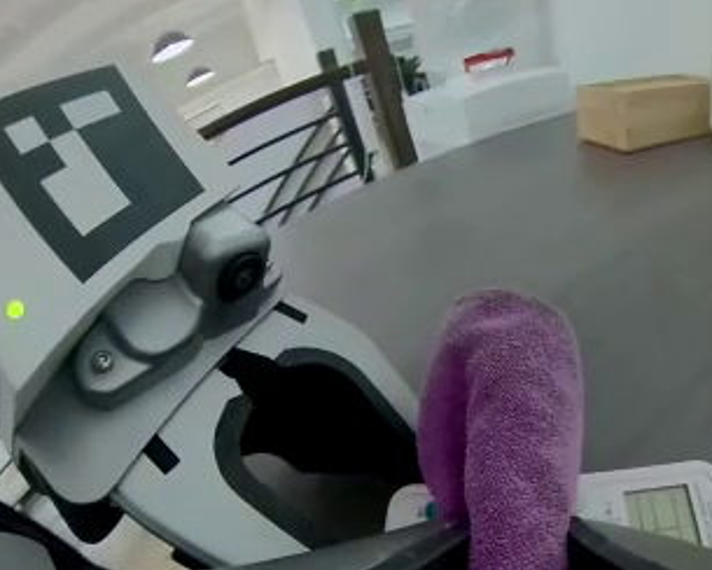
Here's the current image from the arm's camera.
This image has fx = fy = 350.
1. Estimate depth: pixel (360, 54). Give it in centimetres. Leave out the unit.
197.0
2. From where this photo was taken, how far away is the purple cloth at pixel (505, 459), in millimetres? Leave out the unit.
85
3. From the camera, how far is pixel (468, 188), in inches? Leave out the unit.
17.3
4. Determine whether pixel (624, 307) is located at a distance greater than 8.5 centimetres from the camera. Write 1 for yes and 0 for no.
1
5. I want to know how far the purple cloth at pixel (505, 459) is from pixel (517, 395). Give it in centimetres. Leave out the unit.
2.0
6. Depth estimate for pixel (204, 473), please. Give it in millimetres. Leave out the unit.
98
